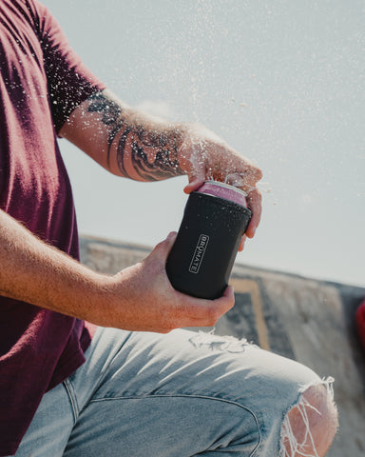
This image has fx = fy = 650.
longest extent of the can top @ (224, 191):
5 cm
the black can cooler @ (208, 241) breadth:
7 cm
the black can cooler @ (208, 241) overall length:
13 cm
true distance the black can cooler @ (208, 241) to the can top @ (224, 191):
6 cm
